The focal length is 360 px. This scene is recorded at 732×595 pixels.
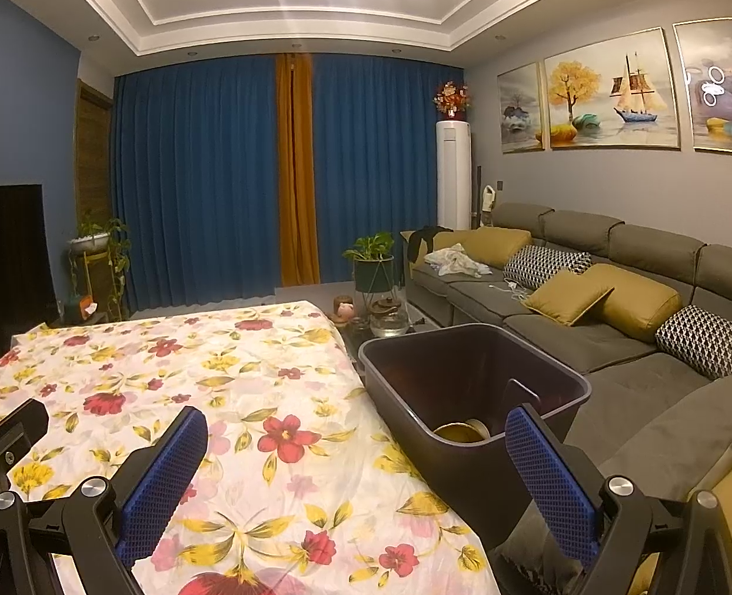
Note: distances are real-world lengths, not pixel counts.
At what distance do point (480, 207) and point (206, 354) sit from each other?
3443 millimetres

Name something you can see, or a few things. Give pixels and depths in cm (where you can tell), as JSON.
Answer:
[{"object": "glass teapot", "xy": [387, 321]}, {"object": "potted plant", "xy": [372, 268], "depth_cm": 157.7}, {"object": "cloth", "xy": [216, 374], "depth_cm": 49.6}, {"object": "grey sofa", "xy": [563, 342], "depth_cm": 140.4}, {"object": "dark grey bin", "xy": [475, 379], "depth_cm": 53.6}]

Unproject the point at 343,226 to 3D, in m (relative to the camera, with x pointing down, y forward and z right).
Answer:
(-0.678, 3.456, -0.215)

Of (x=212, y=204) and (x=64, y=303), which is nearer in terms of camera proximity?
(x=64, y=303)

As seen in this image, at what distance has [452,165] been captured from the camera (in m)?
3.299

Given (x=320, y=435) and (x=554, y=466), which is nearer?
(x=554, y=466)

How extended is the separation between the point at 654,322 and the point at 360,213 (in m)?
2.742

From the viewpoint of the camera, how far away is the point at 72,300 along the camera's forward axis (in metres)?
1.730

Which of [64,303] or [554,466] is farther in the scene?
[64,303]

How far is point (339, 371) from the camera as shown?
19.85 inches

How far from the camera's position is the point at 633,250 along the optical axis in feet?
5.393

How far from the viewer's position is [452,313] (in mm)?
2330

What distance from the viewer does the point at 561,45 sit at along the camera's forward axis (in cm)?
199.3

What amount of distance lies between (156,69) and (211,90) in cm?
66.9

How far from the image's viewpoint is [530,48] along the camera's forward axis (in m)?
2.326

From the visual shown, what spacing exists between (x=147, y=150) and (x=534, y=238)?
11.283ft

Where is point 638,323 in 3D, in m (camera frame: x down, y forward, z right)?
(0.105, 1.335, 1.257)

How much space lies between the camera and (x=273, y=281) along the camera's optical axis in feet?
11.165
